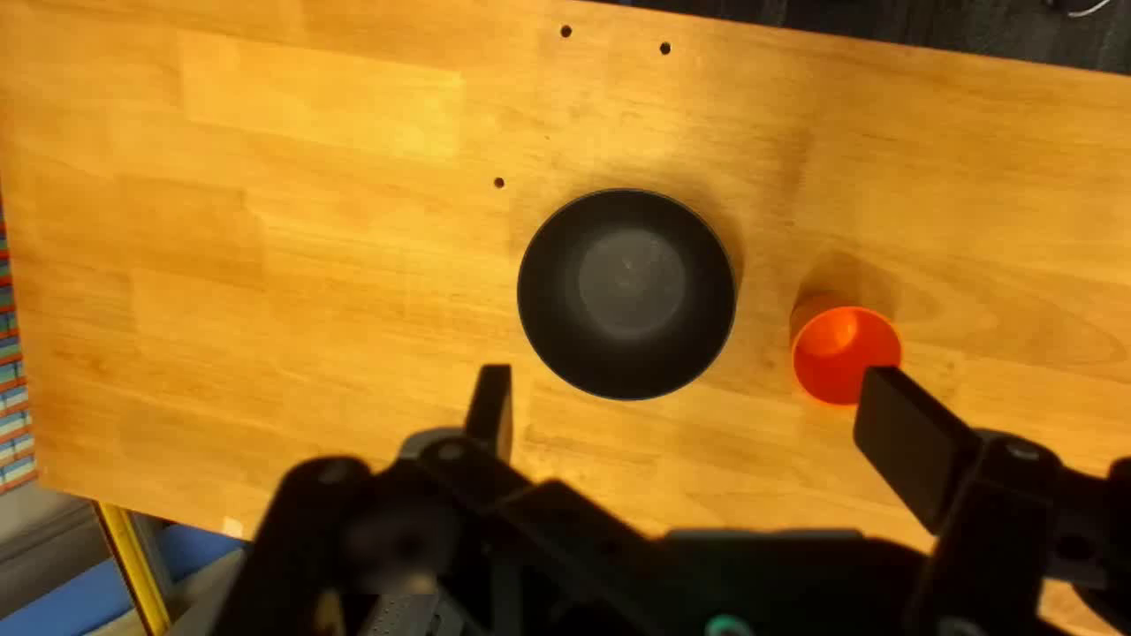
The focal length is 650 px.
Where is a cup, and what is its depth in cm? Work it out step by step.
Position in the image: (834, 345)
Edges: (791, 350), (901, 350)
Size in the image = 901 - 791 = 110 px
Actual size: about 8.5 cm
Distance = focal length * actual size / size in the image = 650 * 8.5 / 110 = 50.2 cm
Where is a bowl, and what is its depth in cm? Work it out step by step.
Position in the image: (625, 288)
Edges: (517, 290), (735, 299)
Size in the image = sqrt((735 - 517)^2 + (299 - 290)^2) = 218 px
Actual size: about 17.3 cm
Distance = focal length * actual size / size in the image = 650 * 17.3 / 218 = 51.6 cm
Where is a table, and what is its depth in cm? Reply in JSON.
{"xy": [309, 265], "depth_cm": 63.0}
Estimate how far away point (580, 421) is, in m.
0.62
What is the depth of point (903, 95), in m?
0.49
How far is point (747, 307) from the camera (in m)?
0.56
